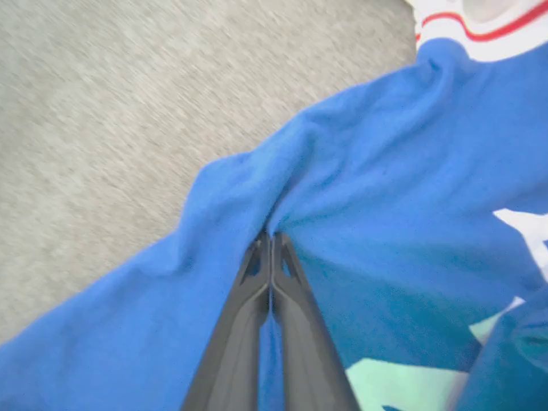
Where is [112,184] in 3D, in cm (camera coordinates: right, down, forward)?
(-6.8, -0.9, 11.7)

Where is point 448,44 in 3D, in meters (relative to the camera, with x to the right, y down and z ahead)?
(0.066, -0.061, 0.105)

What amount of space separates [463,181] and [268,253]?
7.6cm

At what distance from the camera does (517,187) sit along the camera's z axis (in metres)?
0.10

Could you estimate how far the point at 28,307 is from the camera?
4.63 inches

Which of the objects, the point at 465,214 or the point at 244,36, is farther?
the point at 244,36

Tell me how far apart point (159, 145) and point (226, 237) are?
4.9 cm

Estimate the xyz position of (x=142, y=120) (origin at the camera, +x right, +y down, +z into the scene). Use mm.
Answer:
(-56, -36, 118)

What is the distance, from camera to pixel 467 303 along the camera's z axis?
0.10m

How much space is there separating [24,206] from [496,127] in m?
0.20

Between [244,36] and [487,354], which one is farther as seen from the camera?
[244,36]

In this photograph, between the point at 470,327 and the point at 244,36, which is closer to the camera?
the point at 470,327

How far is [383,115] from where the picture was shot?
4.17 inches

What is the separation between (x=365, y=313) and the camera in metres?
0.10

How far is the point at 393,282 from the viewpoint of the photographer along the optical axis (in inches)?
4.00

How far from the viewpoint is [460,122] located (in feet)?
0.35

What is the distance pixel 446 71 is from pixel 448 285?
0.256 feet

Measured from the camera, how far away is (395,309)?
0.10 m

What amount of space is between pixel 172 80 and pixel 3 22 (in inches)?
3.60

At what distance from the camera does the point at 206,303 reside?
0.11 m

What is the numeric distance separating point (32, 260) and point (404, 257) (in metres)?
0.15
